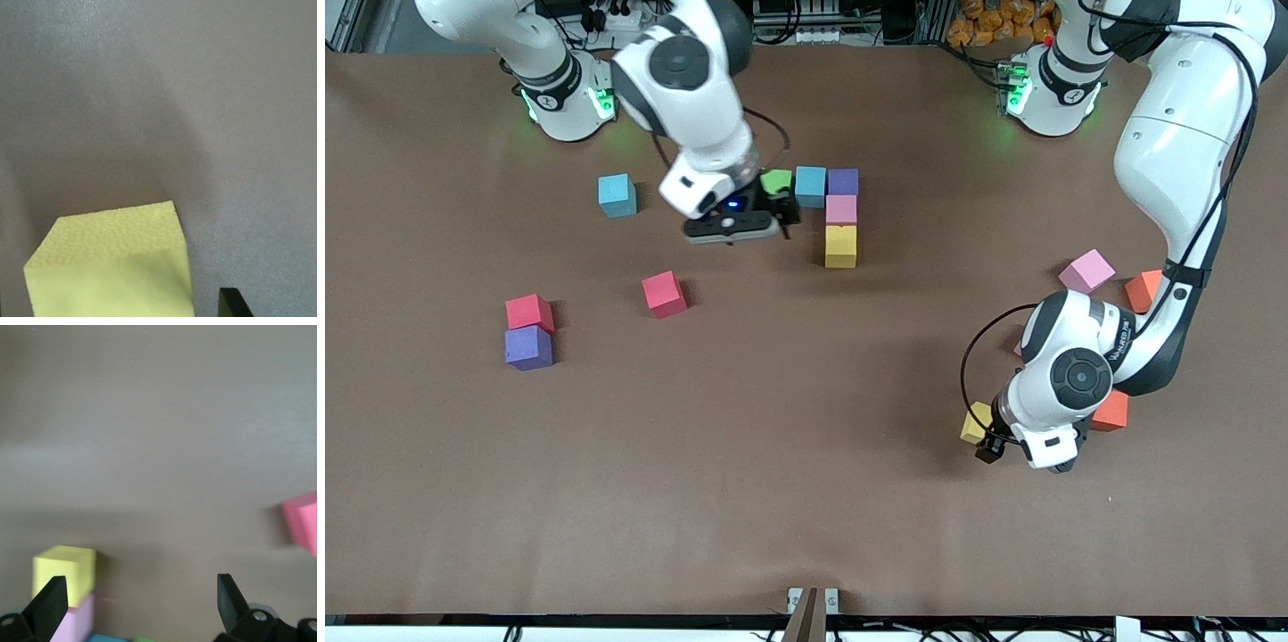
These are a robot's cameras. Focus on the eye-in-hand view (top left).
Question: Give me the fingertip distance to the loose yellow block at column 111, row 301. Report lengths in cm.
Answer: 3.4 centimeters

